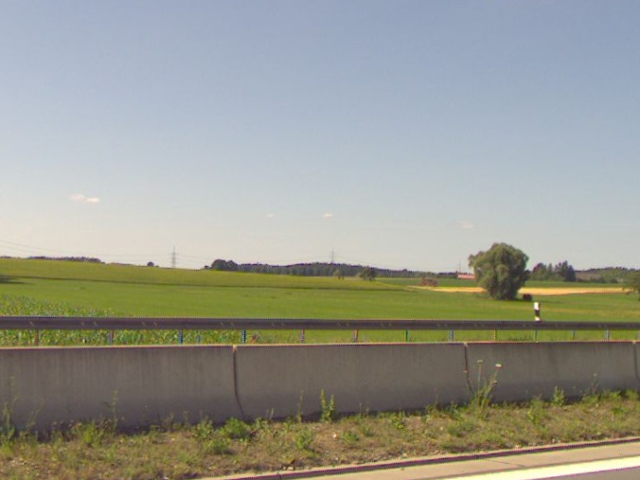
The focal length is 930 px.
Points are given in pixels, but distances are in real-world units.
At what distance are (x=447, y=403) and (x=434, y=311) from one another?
60.1 feet

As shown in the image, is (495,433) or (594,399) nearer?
(495,433)

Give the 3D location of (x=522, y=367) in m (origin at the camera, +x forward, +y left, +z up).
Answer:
(12.73, -2.51, -1.59)

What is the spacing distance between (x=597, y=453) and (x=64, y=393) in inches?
201

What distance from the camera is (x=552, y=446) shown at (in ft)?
33.1

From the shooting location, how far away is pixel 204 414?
8.96 metres

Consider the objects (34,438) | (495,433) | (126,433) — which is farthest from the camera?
(495,433)

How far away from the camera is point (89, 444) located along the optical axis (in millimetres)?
7506

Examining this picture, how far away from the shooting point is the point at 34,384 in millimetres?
8014

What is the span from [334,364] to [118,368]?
2796mm

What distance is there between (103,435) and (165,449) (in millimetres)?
545

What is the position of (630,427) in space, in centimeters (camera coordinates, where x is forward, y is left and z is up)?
(1160, -345, -208)

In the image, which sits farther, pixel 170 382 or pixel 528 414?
pixel 528 414

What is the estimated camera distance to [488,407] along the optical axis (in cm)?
1122

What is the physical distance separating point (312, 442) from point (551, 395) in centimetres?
464

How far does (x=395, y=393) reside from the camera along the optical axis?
10938 mm

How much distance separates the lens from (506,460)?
29.5 feet

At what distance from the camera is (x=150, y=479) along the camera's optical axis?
7.16 metres

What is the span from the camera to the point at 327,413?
9.82 meters

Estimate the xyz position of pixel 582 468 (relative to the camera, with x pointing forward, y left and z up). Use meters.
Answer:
(8.88, -2.26, -1.96)

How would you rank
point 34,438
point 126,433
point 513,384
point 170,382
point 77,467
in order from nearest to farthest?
point 77,467
point 34,438
point 126,433
point 170,382
point 513,384

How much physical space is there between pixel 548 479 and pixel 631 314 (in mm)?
29165

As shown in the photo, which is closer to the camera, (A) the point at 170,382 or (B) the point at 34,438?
(B) the point at 34,438
